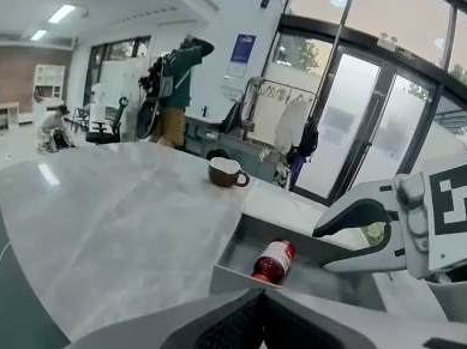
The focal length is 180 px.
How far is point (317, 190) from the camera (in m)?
2.881
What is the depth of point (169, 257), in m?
0.246
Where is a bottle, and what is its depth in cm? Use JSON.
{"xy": [271, 266], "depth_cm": 23.5}
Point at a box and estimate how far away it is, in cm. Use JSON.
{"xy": [357, 289], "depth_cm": 27.7}
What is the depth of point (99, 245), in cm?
21.0
